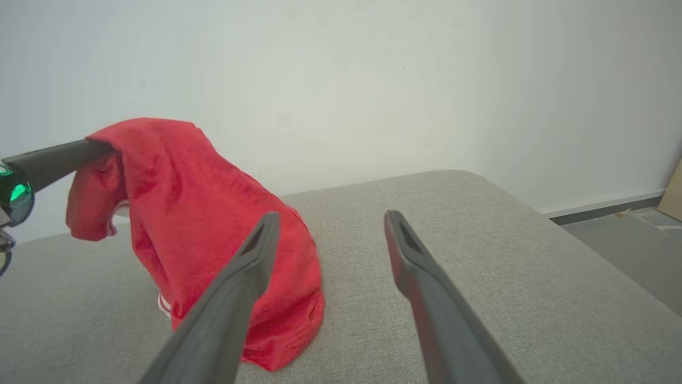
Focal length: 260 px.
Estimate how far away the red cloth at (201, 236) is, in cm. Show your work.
Real size ≈ 13.1 cm
Opposite edges: (158, 287), (251, 178)
Size in the image = √((251 − 158)² + (287 − 178)²) = 143 px
Distance from the camera = focal length × real size / size in the image = 260 × 13.1 / 143 = 23.8 cm
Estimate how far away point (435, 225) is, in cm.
36.1
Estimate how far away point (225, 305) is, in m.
0.068
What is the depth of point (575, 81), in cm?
62.4
